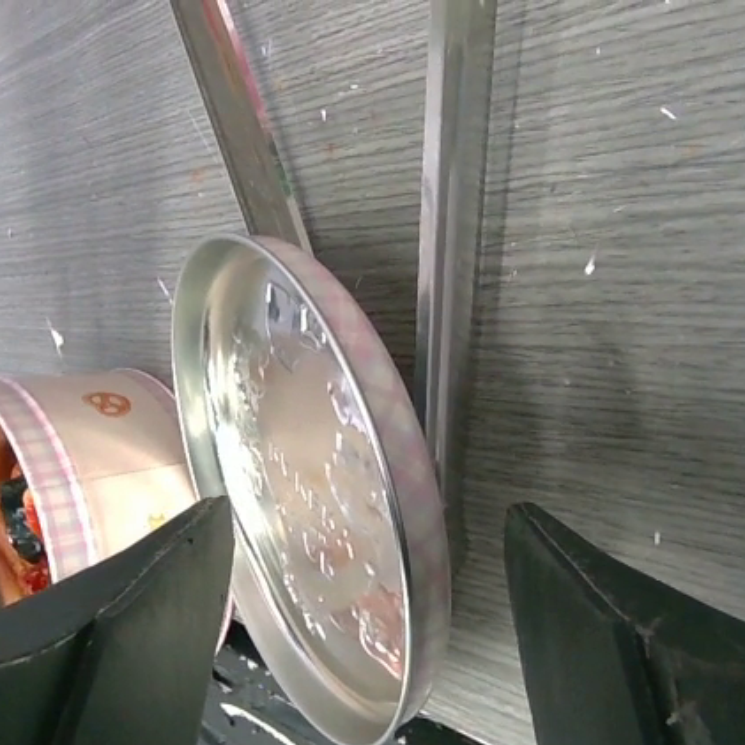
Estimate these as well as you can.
Q1. Which way, left or right, should you tell someone standing behind the camera and facing the same way to turn so the brown oval label at pixel <110, 406> is straight ahead?
A1. left

Q2. If I nudge the brown oval label at pixel <110, 406> horizontally to decrease its separation from the gripper, does it move left or right?
A2. right

